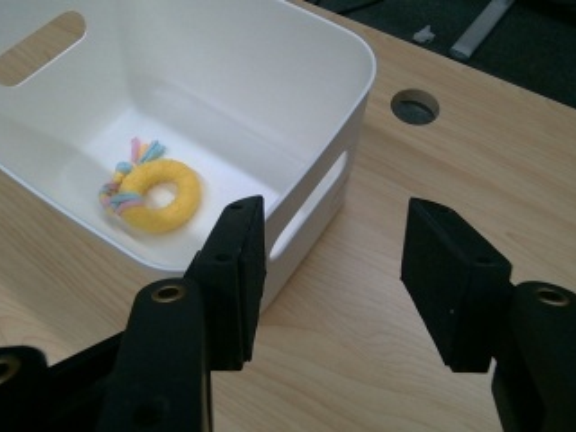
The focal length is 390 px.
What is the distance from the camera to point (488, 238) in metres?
0.328

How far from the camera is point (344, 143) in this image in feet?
0.758

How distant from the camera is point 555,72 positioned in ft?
4.307

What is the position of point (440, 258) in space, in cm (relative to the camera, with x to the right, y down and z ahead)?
(3.3, 0.9, 8.4)

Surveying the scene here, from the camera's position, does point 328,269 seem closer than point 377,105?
Yes

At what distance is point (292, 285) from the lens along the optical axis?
0.316 meters

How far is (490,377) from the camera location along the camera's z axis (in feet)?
0.910

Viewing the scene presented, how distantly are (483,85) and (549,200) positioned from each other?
0.146 m

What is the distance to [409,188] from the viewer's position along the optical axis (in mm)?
354

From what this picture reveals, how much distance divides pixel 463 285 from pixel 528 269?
293 millimetres

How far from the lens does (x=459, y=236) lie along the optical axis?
0.082 metres

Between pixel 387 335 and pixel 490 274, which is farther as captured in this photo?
pixel 387 335

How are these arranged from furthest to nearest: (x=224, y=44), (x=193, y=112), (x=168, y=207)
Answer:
(x=193, y=112) → (x=168, y=207) → (x=224, y=44)

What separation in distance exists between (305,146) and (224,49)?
0.105 metres

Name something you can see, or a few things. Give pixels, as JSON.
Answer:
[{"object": "yellow ring toy", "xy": [155, 195]}]

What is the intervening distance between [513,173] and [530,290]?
13.28 inches

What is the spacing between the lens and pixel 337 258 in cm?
32.4

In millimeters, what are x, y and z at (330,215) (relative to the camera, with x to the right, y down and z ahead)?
(34, -1, 312)
